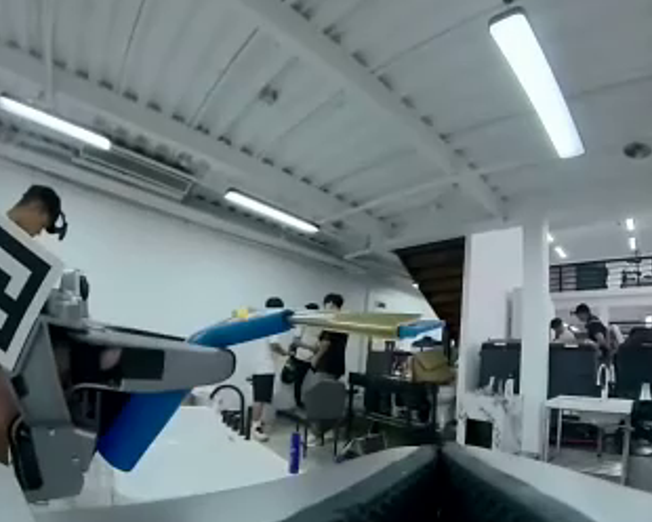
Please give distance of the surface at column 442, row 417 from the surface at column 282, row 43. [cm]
400.8 centimetres.
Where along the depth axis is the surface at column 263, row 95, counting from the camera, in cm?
264.1 centimetres.
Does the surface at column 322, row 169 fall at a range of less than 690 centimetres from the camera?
Yes.
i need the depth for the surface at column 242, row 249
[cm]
513.4 centimetres.
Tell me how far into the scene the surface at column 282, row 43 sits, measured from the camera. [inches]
73.3 inches.
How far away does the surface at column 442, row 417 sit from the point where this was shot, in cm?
345.0 centimetres.
